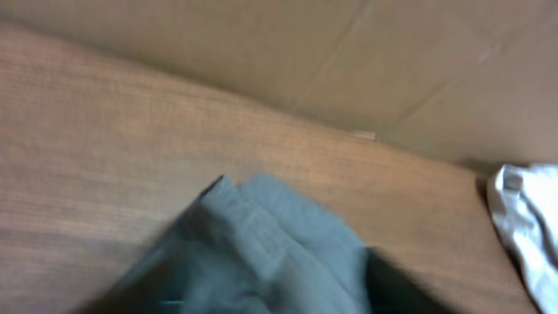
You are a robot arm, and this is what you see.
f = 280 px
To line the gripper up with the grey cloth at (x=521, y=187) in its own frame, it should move 12 inches to the right and 5 inches down.
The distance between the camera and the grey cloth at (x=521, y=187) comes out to 14 inches.
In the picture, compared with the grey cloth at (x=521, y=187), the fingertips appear lower.
